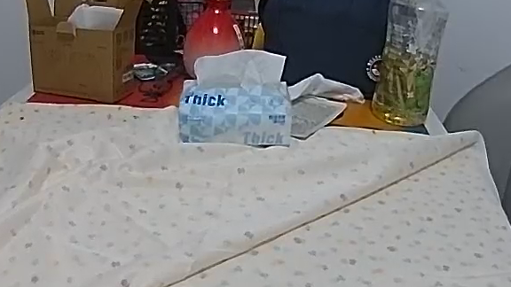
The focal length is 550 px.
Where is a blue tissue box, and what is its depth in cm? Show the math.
Pixel: (252, 116)
Opposite edges: (177, 112), (289, 114)
Span in the image = sqrt((289 - 177)^2 + (114 - 112)^2) = 112 px
Real span ≈ 13.3 cm
Distance from the camera = focal length * real span / span in the image = 550 * 13.3 / 112 = 65.3 cm
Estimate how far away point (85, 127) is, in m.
0.656
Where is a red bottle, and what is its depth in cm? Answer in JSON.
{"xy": [213, 32], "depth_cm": 80.6}
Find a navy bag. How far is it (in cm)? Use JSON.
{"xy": [326, 28], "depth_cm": 81.2}
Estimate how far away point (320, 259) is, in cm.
48.8
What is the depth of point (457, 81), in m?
1.221
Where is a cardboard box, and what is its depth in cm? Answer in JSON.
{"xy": [85, 64], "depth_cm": 71.6}
